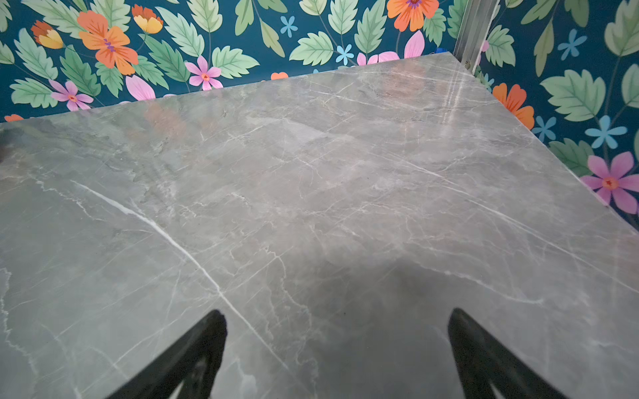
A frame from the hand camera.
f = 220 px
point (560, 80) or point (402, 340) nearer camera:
Point (402, 340).
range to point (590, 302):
15 centimetres.
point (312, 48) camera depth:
37 centimetres.
